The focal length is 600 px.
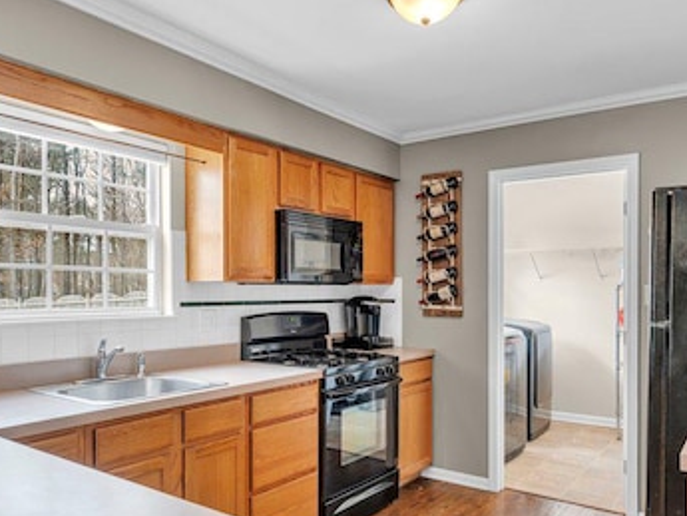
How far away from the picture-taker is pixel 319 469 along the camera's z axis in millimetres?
3073

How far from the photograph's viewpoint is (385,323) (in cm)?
442

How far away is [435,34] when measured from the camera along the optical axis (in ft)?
8.94

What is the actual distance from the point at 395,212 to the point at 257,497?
2.39 metres

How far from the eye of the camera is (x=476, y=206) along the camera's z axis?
4.02 meters

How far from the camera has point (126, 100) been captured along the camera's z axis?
2.60 meters

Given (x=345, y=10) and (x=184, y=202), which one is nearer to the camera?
(x=345, y=10)

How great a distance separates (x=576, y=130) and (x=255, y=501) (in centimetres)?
281

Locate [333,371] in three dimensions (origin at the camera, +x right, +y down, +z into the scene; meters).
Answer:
(-0.06, 0.61, 3.15)

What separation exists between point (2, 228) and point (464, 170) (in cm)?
280

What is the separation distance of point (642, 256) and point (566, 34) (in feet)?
4.48

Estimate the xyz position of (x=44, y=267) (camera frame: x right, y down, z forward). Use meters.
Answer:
(-1.35, 0.05, 2.67)

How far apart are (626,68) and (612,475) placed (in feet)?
8.96

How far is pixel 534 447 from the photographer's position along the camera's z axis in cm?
483

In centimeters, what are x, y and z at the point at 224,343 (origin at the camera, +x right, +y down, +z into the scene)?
(-69, 49, 337)

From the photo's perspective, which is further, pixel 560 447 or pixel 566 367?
pixel 566 367

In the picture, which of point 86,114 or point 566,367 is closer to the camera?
point 86,114

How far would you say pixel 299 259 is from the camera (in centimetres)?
346

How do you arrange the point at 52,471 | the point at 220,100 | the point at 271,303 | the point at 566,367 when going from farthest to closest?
the point at 566,367 > the point at 271,303 > the point at 220,100 > the point at 52,471

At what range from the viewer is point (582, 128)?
12.0ft

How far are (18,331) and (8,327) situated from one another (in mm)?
45

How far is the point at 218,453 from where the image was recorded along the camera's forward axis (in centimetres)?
254

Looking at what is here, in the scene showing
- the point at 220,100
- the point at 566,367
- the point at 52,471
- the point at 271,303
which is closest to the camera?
the point at 52,471
